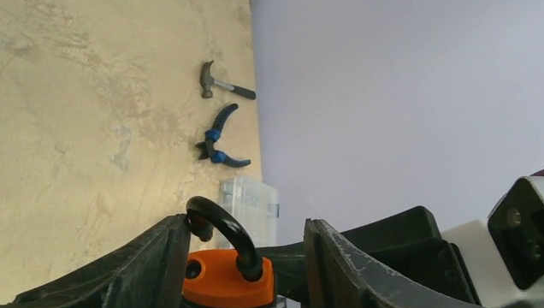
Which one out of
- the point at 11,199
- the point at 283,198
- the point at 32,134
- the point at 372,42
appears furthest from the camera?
the point at 283,198

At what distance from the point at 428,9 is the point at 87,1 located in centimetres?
56.6

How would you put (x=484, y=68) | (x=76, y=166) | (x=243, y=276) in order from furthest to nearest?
(x=484, y=68) > (x=76, y=166) > (x=243, y=276)

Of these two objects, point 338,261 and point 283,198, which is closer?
point 338,261

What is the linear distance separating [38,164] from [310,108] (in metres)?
0.53

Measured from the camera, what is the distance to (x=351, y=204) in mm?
714

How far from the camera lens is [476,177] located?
24.33 inches

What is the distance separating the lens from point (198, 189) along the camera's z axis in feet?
1.89

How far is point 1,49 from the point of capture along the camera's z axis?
13.44 inches

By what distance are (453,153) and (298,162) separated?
0.29m

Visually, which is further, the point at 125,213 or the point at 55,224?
the point at 125,213

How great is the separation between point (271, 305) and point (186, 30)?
1.716 feet

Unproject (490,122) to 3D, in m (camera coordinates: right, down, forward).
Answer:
(0.363, -0.052, 0.615)

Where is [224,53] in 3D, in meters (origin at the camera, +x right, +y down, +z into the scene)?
(-0.088, -0.185, 0.684)

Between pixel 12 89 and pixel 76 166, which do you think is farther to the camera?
pixel 76 166

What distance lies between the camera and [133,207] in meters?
0.46

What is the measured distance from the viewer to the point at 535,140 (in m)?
0.58

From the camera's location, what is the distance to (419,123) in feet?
2.19

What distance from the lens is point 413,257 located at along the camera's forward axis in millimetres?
194

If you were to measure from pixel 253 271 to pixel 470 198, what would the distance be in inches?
22.92

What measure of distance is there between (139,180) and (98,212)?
7.3cm

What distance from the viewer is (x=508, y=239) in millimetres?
177

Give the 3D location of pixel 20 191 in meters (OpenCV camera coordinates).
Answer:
(-0.240, 0.035, 0.341)
